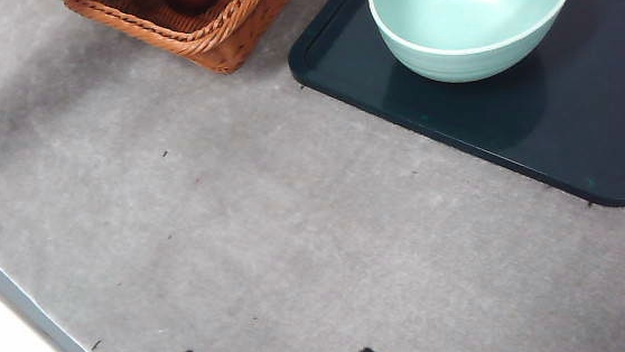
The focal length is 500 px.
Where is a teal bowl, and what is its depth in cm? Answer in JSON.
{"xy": [451, 28], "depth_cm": 36.7}
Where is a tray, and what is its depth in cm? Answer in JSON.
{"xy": [547, 120], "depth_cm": 32.3}
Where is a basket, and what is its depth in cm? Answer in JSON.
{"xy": [217, 38], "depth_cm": 35.9}
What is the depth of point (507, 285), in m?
0.29
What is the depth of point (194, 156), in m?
0.40
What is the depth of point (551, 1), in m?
0.31
